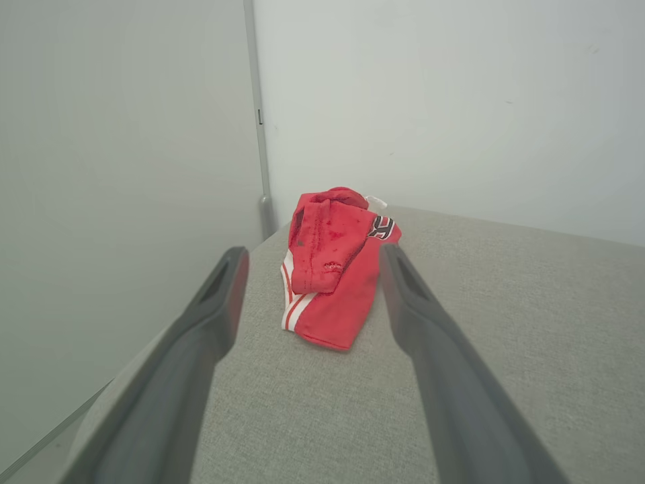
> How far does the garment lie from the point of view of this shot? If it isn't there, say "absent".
30.0 cm
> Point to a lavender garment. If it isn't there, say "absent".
absent
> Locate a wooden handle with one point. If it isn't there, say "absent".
absent
